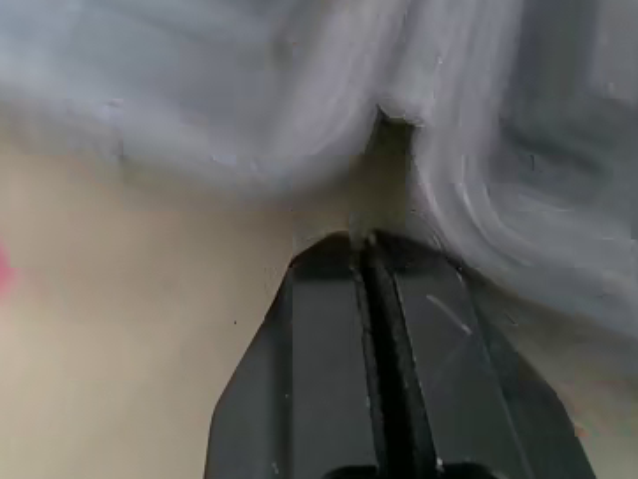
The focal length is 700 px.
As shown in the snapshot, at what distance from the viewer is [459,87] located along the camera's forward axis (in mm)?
88

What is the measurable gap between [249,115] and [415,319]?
1.65 inches

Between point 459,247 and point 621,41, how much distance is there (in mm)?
54

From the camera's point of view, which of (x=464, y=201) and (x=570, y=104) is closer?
(x=464, y=201)

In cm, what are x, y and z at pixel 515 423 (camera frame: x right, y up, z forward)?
(1.7, -1.6, 6.4)

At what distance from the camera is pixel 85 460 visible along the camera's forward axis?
8.6 cm

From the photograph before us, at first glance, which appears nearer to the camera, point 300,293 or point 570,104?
point 300,293

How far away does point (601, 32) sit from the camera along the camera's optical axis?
0.113m

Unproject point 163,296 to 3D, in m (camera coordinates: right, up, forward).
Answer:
(-0.021, -0.008, 0.094)

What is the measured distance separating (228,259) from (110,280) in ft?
0.053

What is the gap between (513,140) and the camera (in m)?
0.109

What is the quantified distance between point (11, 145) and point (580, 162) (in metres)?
0.086

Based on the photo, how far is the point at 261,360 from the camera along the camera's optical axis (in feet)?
0.236

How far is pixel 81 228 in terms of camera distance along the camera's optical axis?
94mm

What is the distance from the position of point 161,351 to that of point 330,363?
33 mm

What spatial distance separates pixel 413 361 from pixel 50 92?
0.059 m

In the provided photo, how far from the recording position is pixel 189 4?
0.101 meters

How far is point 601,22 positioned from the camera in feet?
0.375

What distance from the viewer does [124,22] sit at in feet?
0.319

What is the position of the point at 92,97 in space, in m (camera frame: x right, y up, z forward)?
(-0.031, 0.019, 0.092)
